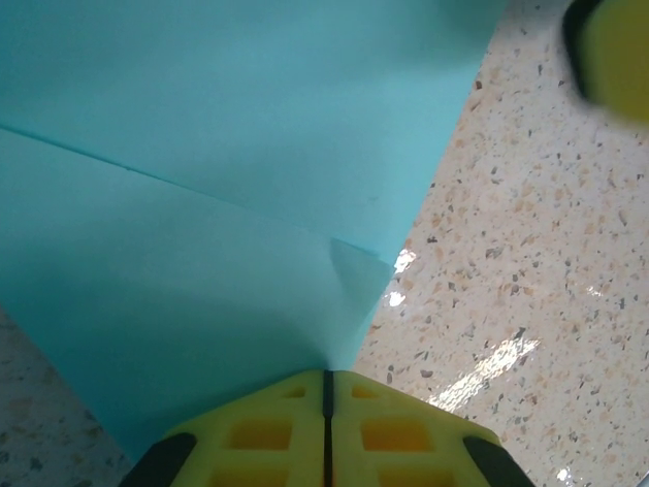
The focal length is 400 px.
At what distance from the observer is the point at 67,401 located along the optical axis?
2.92 inches

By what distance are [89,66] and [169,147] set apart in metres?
0.02

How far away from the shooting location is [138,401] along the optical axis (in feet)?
0.25

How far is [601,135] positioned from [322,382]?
0.11 metres

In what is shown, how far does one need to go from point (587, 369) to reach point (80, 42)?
0.544 ft

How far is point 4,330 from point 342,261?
64mm

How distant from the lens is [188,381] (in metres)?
0.08

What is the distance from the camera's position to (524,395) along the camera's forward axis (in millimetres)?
124

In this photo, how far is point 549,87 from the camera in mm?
111

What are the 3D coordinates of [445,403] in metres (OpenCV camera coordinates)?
(0.034, 0.045, 0.112)

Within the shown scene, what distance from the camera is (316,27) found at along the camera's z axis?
0.08m

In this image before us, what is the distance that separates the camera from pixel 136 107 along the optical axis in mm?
69

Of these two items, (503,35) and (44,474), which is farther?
(503,35)

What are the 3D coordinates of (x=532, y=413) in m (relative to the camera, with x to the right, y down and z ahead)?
(0.067, 0.054, 0.127)

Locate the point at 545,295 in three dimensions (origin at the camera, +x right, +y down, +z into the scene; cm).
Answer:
(6.7, 1.6, 12.2)

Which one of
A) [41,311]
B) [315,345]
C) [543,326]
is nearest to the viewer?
[41,311]

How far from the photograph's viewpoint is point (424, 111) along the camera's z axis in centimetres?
9.5

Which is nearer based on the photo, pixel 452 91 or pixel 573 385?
pixel 452 91

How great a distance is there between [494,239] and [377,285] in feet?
0.13

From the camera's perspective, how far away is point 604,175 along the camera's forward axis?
0.12 meters

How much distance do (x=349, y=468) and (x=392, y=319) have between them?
0.05 m

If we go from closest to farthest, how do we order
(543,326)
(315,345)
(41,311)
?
(41,311) → (315,345) → (543,326)

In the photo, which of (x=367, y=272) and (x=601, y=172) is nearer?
(x=367, y=272)
